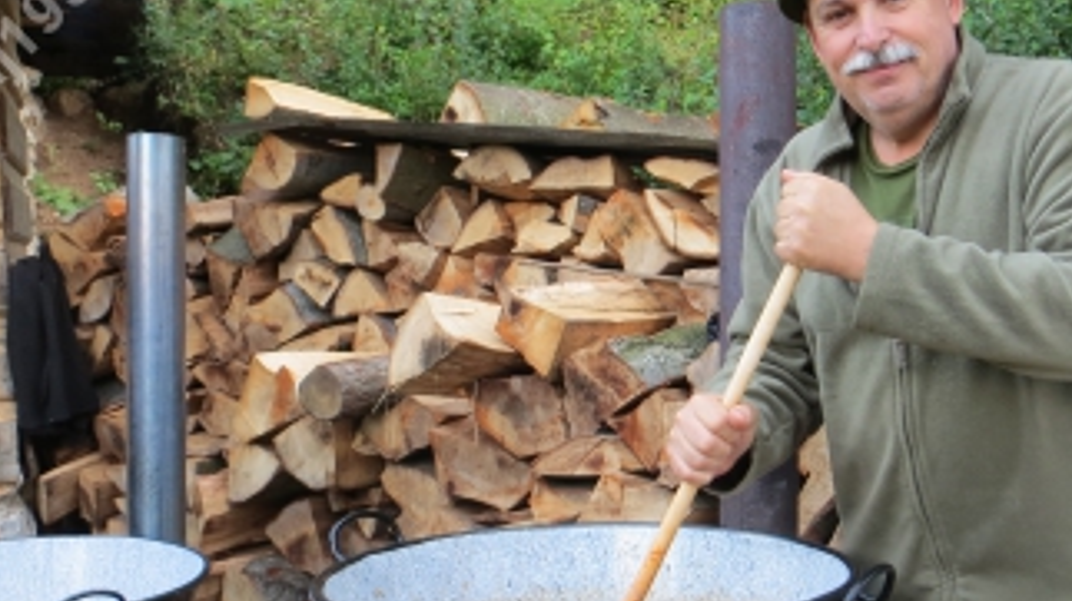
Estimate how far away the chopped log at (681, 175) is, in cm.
392.0
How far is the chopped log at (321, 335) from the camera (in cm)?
443.4
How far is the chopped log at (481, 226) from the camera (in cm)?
414.8
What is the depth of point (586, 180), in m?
4.027
